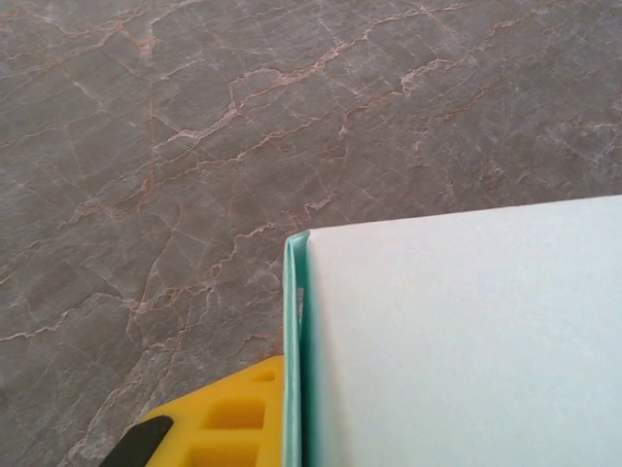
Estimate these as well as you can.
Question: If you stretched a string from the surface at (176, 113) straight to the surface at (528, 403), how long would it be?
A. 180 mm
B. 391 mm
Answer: A. 180 mm

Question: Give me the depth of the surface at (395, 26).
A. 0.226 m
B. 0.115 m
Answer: A. 0.226 m

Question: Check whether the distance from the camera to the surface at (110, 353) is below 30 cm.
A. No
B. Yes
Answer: B. Yes

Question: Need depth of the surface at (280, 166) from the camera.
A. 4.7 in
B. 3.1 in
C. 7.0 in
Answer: C. 7.0 in

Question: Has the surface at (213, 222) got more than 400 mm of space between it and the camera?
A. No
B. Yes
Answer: A. No

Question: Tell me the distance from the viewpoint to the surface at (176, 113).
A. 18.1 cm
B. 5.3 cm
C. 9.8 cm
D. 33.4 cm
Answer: A. 18.1 cm

